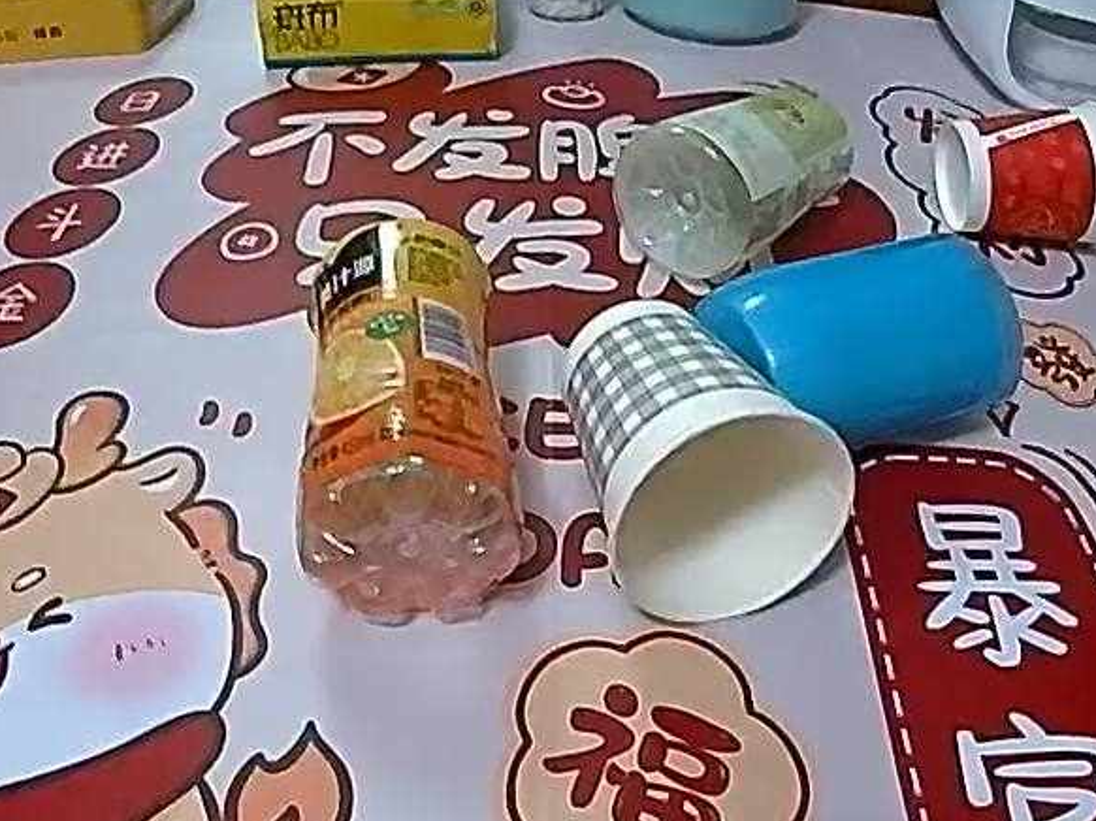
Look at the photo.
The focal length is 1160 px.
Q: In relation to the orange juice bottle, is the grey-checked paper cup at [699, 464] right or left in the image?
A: Right.
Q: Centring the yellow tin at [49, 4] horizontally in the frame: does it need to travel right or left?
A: Right.
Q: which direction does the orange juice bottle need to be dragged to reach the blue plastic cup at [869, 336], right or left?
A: Right.
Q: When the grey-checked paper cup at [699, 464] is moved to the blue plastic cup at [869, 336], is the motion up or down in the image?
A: Up.
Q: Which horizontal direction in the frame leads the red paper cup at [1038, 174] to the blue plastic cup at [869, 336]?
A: Left.
